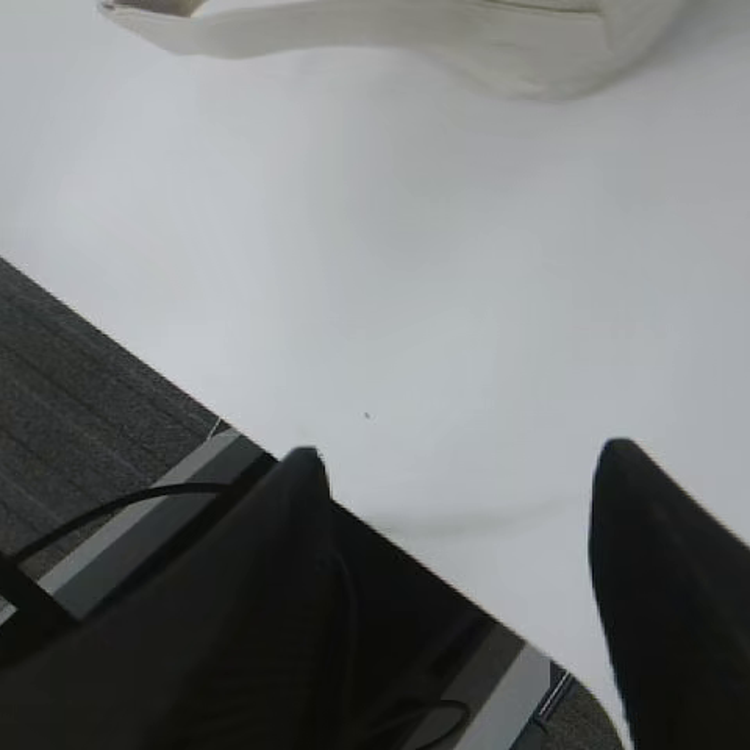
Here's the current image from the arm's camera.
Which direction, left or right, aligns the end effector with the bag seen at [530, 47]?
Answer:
right
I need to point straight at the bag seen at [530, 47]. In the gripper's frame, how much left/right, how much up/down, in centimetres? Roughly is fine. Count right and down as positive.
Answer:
3, -6
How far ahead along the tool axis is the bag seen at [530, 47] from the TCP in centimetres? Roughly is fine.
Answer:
16
